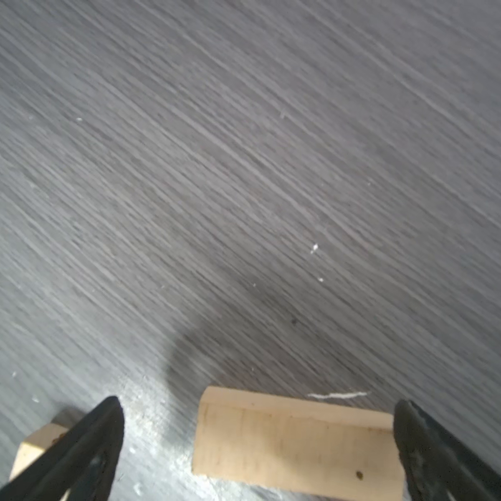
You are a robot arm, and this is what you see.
You're trying to reach the short tan plank seen at 314,447. Move left or right?
Answer: Right
What distance separates the short tan plank seen at 314,447 from the camera?
Answer: 10.0cm
